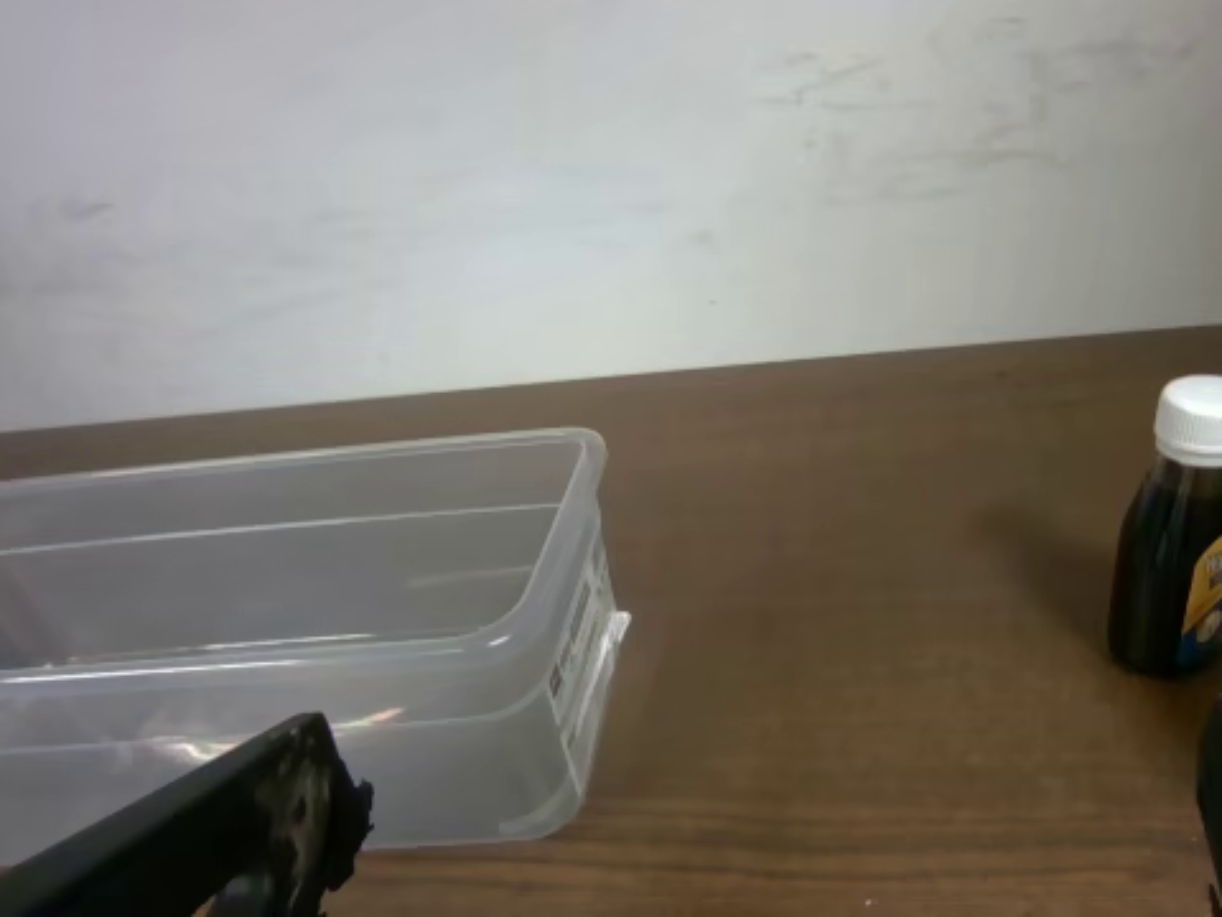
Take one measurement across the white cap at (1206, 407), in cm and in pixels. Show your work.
Real size ≈ 3.1 cm
Opposite edges: (1206, 375), (1206, 467)
Size in pixels = 467 − 375 = 92 px
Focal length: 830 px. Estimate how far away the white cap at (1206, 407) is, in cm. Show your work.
Distance = focal length × real size / size in pixels = 830 × 3.1 / 92 = 28.0 cm
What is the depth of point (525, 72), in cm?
56.4
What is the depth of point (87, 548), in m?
0.377
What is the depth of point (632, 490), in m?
0.491
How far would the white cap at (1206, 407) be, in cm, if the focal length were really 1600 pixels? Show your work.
Distance = focal length × real size / size in pixels = 1600 × 3.1 / 92 = 53.9 cm
